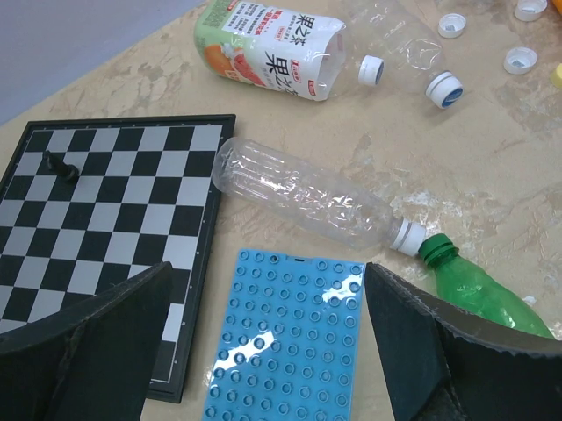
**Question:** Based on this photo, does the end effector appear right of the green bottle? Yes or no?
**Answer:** no

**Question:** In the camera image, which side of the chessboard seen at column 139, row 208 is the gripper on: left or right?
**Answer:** right

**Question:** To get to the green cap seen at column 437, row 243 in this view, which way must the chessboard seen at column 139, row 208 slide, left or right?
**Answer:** right

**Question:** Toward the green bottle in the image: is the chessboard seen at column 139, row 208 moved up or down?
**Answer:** down

